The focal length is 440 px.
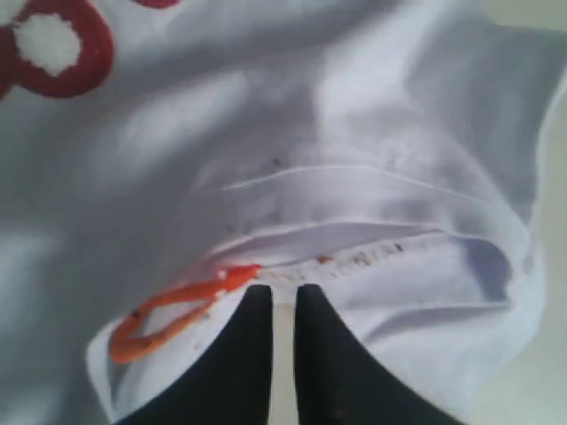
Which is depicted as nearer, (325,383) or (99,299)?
(325,383)

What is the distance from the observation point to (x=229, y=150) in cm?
17.6

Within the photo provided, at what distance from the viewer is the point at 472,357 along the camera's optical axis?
0.203 m

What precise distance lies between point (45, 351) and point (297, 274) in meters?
0.097

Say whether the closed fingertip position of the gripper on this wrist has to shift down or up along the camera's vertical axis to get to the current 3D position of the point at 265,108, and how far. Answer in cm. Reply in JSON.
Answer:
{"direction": "up", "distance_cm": 7.0}

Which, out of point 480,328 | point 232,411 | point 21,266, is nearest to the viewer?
point 232,411

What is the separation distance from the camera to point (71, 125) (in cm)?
16.5

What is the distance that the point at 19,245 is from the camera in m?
0.158

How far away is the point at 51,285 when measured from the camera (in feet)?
0.531

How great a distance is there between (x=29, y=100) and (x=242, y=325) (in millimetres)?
126

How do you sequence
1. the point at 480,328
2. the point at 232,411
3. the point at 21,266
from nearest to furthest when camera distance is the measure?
1. the point at 232,411
2. the point at 21,266
3. the point at 480,328

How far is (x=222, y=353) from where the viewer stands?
0.267 feet

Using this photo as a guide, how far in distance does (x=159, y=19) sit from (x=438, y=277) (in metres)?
0.163

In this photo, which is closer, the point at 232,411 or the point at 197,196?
the point at 232,411

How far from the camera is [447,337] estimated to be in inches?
7.83

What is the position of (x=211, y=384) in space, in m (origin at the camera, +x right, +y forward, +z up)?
(-0.011, 0.071, -0.031)

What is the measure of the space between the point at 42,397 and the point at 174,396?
0.397 feet

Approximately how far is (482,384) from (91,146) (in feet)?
0.656

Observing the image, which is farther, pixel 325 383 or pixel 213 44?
pixel 213 44

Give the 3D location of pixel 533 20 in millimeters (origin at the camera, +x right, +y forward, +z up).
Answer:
(133, 232, 92)

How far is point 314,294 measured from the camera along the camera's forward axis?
0.109 m

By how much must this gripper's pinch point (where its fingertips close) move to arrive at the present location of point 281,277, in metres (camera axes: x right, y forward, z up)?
(-0.002, 0.058, 0.000)

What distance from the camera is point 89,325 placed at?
0.164m

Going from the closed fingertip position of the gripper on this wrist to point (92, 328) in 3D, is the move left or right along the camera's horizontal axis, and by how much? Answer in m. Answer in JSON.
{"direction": "left", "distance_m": 0.072}

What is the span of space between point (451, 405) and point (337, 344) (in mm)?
149

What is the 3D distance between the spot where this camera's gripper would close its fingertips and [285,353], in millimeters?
71

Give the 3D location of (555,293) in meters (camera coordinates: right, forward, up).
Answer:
(0.135, 0.218, -0.049)
